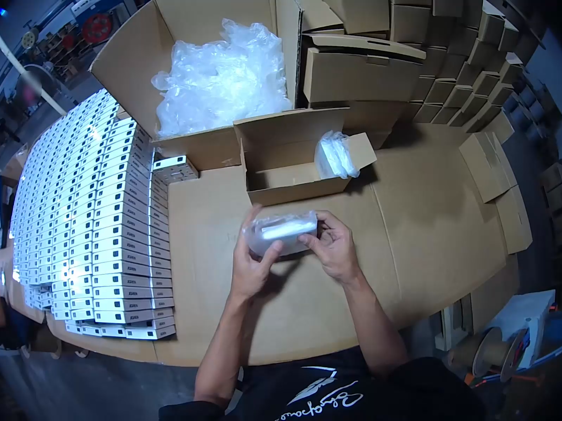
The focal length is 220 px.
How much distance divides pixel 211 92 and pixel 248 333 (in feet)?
1.625

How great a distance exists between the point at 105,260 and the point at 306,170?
0.474 meters

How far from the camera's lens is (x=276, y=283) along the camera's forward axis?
0.440 meters

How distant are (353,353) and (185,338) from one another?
396mm

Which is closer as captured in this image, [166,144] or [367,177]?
[166,144]

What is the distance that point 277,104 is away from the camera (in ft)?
1.267

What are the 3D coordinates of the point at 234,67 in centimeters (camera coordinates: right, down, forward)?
(-9.8, -31.6, 39.4)

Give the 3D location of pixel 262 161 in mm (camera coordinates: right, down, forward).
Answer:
(-42, -111, 482)

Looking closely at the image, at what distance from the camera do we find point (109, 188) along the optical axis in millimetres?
323

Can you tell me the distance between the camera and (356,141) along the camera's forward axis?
1.381ft

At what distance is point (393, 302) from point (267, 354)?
303 millimetres

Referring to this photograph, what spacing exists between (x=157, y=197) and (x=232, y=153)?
0.206 metres

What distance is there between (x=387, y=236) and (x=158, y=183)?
0.560 metres

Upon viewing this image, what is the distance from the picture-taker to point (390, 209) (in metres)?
0.487

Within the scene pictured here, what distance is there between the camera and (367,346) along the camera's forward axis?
339 millimetres

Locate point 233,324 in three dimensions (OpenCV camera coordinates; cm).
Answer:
(-8.1, 19.9, 33.2)

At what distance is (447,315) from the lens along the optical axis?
0.963m

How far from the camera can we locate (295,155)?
48.0 centimetres

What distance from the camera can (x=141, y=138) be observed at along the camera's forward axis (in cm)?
39.2
